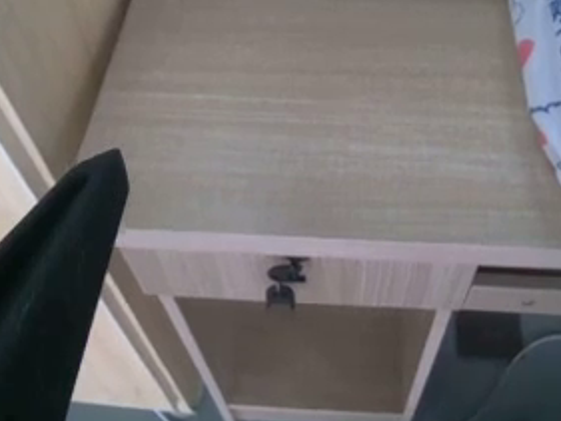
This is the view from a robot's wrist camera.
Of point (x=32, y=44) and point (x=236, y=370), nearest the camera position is point (x=32, y=44).
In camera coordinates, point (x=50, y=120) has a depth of 51.7 centimetres.
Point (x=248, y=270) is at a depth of 52.5 centimetres.
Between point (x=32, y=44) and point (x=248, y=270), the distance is 22.9 centimetres.
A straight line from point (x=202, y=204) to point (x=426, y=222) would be 15.9 centimetres long.
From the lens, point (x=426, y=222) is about 46.5 centimetres away.
